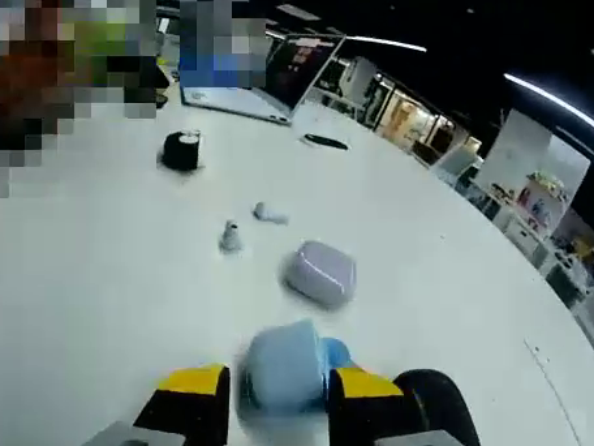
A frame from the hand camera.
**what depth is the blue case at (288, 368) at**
Its depth is about 3.9 in.

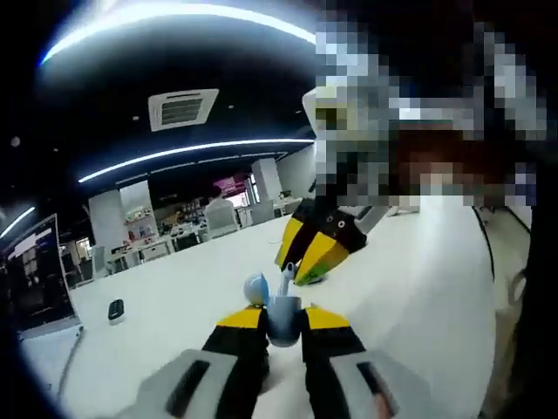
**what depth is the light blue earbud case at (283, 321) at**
Its depth is about 3.9 in.

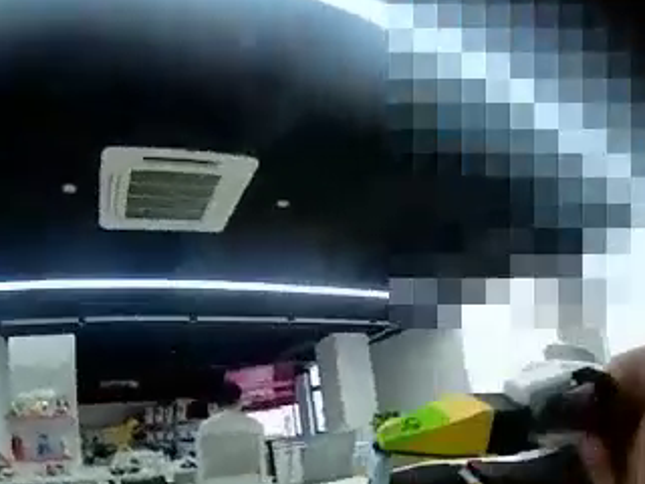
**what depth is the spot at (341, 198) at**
Its depth is about 129.3 in.

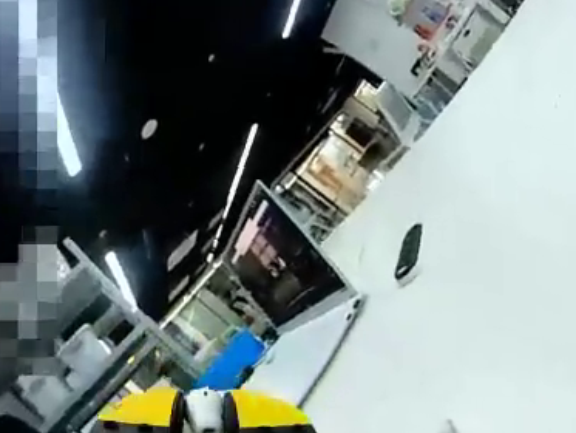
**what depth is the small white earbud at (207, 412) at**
Its depth is about 3.9 in.

